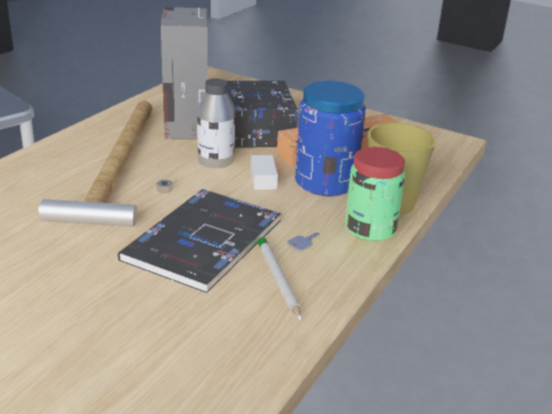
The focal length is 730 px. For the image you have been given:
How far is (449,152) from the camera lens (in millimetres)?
1114

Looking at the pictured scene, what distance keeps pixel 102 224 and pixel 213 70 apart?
55.8cm

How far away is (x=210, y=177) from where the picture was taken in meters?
1.009

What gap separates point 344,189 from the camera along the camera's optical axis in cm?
97.3

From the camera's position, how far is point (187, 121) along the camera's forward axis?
1.092 m

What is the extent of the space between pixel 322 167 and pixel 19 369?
0.446m

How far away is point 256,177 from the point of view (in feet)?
3.204

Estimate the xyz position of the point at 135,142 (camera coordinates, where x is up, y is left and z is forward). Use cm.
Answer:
(9.4, 20.3, 106.1)

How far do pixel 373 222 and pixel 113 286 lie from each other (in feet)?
1.008

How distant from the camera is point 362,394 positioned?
1.705 metres

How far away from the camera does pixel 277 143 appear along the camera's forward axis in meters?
1.096

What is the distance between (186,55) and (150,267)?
361 mm

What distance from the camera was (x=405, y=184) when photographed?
915 millimetres

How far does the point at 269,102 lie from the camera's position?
108.7cm

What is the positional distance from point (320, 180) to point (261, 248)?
0.514 feet

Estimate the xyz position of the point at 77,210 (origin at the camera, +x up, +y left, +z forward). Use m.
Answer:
(-0.004, 0.235, 0.879)

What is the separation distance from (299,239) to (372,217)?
0.301 feet

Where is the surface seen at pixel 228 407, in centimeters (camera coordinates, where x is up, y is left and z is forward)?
(-17.7, 4.2, 65.0)
